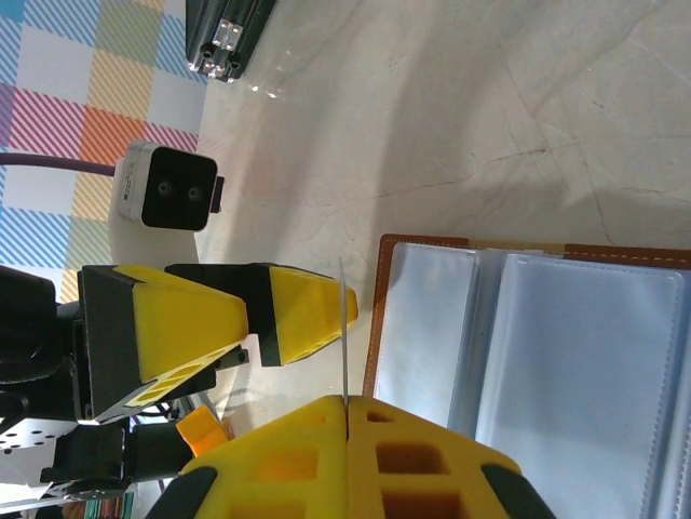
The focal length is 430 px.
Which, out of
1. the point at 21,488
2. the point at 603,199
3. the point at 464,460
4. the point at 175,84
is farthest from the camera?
the point at 175,84

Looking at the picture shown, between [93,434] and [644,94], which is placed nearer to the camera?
[644,94]

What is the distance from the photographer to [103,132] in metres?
0.678

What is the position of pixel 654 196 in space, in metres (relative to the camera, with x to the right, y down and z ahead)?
(0.097, -0.020, 0.129)

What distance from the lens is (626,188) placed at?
13.6 centimetres

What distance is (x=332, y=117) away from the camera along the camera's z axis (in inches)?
12.21

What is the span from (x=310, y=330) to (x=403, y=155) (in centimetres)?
11.0

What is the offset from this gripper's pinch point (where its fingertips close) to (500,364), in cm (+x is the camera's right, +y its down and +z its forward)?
(5.8, 0.3, 6.3)

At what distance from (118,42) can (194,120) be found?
0.518 ft

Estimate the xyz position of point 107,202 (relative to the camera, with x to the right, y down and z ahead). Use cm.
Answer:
(-38.8, -9.7, 70.1)

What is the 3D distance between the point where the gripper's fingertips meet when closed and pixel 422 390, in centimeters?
10.3

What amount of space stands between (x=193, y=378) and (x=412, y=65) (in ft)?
0.676

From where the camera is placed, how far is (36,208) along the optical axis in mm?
652

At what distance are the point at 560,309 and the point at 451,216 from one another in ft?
0.239

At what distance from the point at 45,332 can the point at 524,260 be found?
0.242 metres

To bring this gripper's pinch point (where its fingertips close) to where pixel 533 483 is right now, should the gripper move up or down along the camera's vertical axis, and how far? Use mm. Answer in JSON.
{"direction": "down", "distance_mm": 39}

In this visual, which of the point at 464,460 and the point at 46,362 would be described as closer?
the point at 464,460

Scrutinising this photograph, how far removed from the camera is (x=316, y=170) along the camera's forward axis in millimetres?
320

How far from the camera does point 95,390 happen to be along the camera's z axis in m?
0.153

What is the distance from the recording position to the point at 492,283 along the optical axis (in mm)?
164

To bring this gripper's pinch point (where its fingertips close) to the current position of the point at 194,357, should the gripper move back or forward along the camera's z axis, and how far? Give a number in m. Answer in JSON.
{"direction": "forward", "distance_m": 0.051}

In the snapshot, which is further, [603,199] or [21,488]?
[21,488]

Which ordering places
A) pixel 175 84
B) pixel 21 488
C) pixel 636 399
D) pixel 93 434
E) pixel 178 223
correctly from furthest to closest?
pixel 175 84 → pixel 93 434 → pixel 21 488 → pixel 178 223 → pixel 636 399

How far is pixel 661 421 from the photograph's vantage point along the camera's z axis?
11.3cm

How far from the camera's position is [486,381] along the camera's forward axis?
160mm

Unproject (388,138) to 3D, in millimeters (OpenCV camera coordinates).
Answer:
(28, -72, 249)

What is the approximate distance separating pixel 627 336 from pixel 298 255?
240mm
